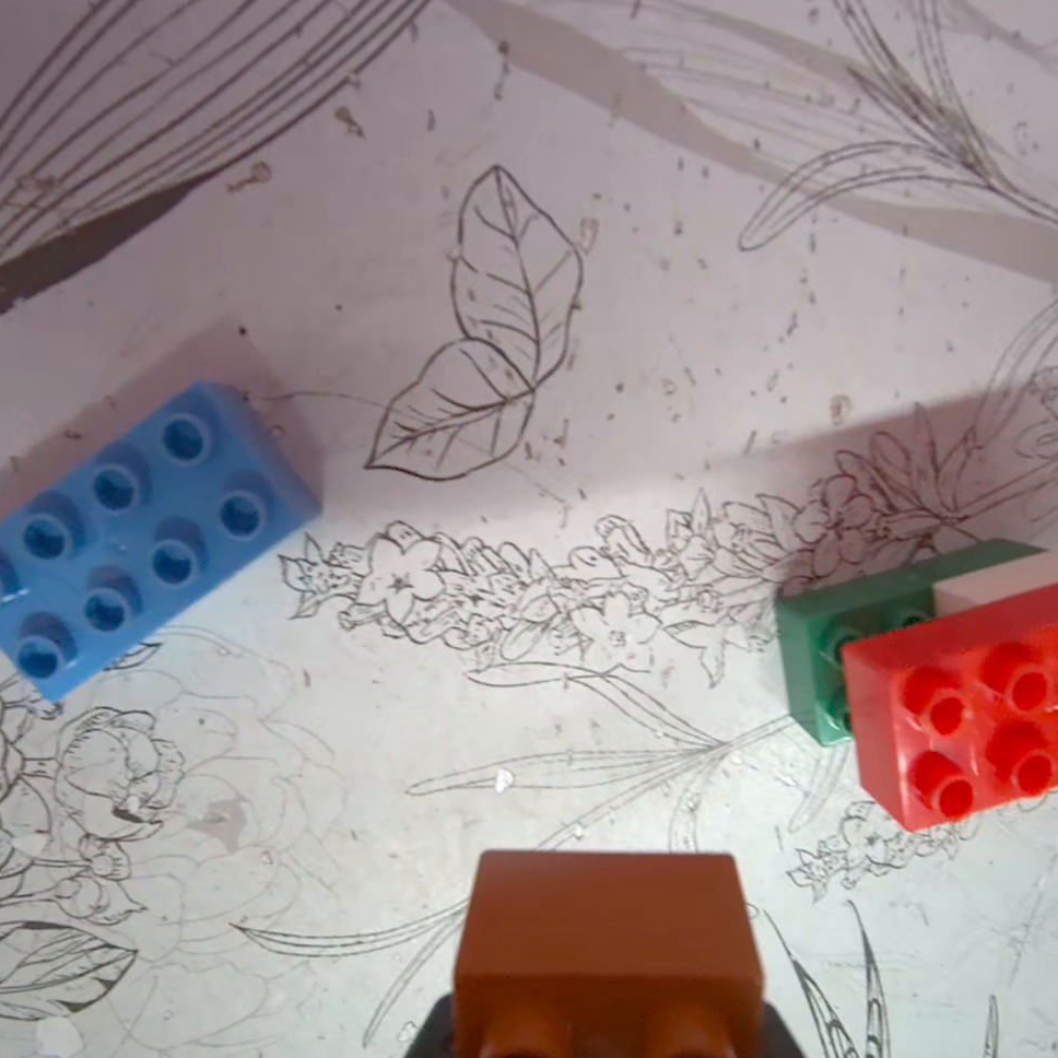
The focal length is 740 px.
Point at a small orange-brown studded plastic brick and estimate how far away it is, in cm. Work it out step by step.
Position in the image: (607, 949)
Edges: (455, 1042), (757, 1044)
Span in pixels = √((757 - 455)² + (1044 - 1042)²) = 302 px
Real span ≈ 3.1 cm
Distance from the camera = focal length × real span / span in pixels = 740 × 3.1 / 302 = 7.6 cm
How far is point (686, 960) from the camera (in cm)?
7.5
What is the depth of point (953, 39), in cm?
16.5
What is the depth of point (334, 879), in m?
0.191
